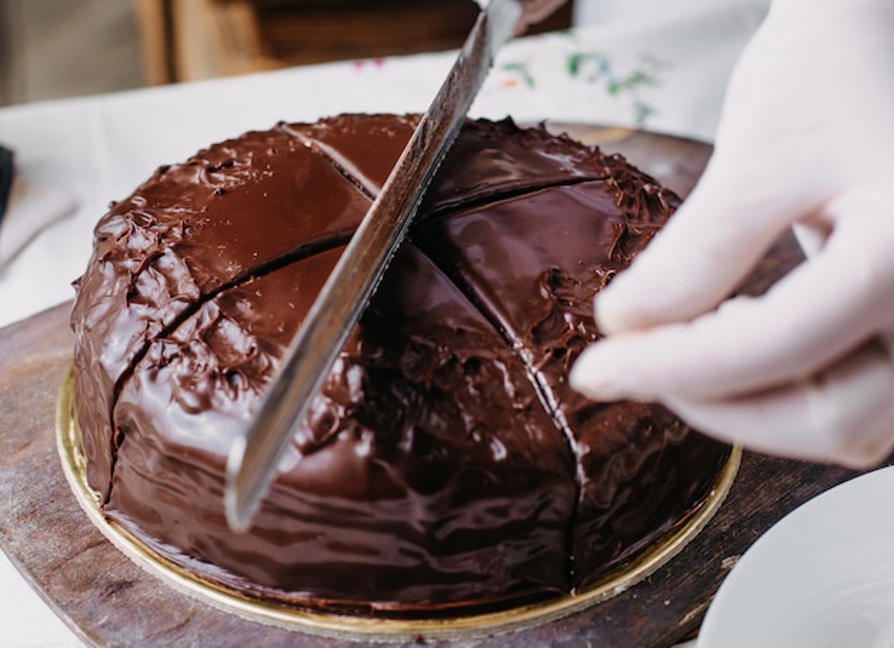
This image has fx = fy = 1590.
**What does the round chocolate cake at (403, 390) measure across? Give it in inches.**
Close to 9 in.

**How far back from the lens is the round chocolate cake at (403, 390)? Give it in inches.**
The round chocolate cake at (403, 390) sits about 20 in away.

